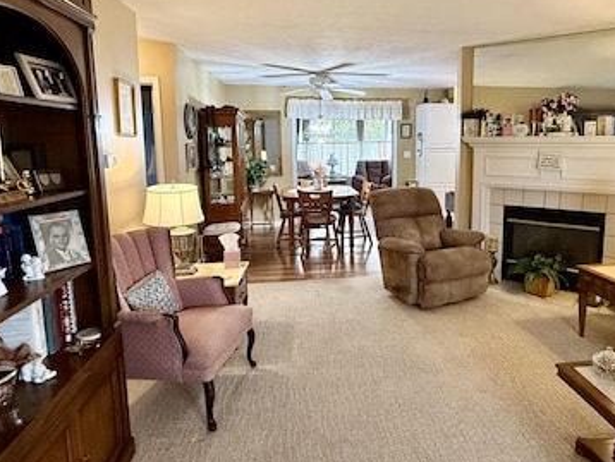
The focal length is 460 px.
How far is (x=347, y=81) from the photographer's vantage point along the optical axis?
22.8ft

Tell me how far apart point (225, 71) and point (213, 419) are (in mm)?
5056

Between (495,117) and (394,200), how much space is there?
134 cm

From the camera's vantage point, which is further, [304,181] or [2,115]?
[304,181]

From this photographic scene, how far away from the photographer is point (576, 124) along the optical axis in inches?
152

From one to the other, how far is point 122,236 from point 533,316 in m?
3.07

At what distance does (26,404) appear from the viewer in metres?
1.66

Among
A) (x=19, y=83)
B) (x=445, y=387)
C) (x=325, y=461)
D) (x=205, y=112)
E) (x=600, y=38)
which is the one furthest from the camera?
(x=205, y=112)

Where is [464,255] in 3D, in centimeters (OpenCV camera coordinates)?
(140, 20, 388)

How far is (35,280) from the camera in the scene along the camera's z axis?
176cm

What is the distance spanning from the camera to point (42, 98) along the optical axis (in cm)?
173

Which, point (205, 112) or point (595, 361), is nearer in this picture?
point (595, 361)

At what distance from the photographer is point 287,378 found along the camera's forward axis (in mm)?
2931

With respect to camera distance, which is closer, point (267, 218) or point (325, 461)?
point (325, 461)

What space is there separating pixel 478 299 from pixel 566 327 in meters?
0.82

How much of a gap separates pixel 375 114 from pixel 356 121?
43 centimetres

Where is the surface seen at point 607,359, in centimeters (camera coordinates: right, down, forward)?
(134, 57, 191)

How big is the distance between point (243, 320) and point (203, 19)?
7.81 ft

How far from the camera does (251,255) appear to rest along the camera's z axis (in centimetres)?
588

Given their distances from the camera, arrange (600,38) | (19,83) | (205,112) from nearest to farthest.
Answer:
(19,83), (600,38), (205,112)

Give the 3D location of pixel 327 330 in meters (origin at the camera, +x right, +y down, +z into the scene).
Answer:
(0.18, 0.74, 3.58)

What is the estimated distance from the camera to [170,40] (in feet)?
14.8

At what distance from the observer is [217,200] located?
5.81 metres
